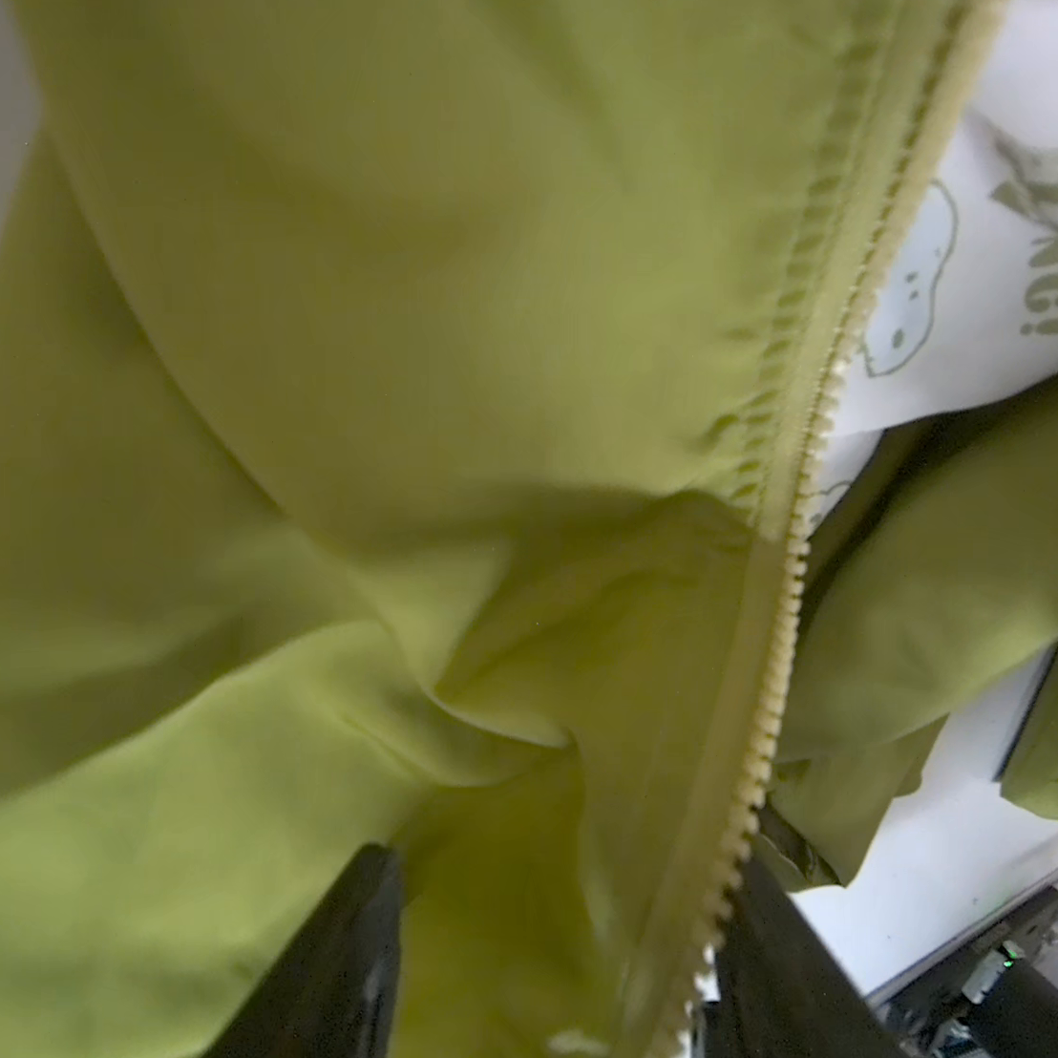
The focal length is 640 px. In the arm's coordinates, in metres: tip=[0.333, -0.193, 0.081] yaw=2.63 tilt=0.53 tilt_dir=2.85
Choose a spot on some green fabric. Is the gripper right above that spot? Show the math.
Green fabric: pixel (353, 546)
Spot straight below the gripper: (554, 889)
Error right in the picture ~ -0.014 m
Error up in the picture ~ 0.040 m
Picture right, in the arm's axes = (cos(yaw), sin(yaw)) = (cos(2.63), sin(2.63)) = (-0.872, 0.490)
Picture up, in the arm's axes = (-sin(yaw), cos(yaw)) = (-0.490, -0.872)
Move = error right * picture right + error up * picture up = -0.014 * (-0.872, 0.490) + 0.040 * (-0.490, -0.872) = (-0.007, -0.042) m
Target = tip + move = (0.333, -0.193) + (-0.007, -0.042) = (0.326, -0.235) m
Length of the move = sqrt((-0.007)**2 + (-0.042)**2) = 0.043 m
Lined up (within 0.02 m)? 0.043 >= 0.02, so no
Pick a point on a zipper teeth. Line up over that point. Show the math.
Zipper teeth: pixel (735, 848)
Spot straight below the gripper: (554, 889)
Error right in the picture ~ 0.016 m
Error up in the picture ~ 0.017 m
Picture right, in the arm's axes = (cos(yaw), sin(yaw)) = (cos(2.63), sin(2.63)) = (-0.872, 0.490)
Picture up, in the arm's axes = (-sin(yaw), cos(yaw)) = (-0.490, -0.872)
Move = error right * picture right + error up * picture up = 0.016 * (-0.872, 0.490) + 0.017 * (-0.490, -0.872) = (-0.022, -0.007) m
Target = tip + move = (0.333, -0.193) + (-0.022, -0.007) = (0.311, -0.200) m
Length of the move = sqrt((-0.022)**2 + (-0.007)**2) = 0.023 m
Lined up already (within 0.02 m)? 0.023 >= 0.02, so no
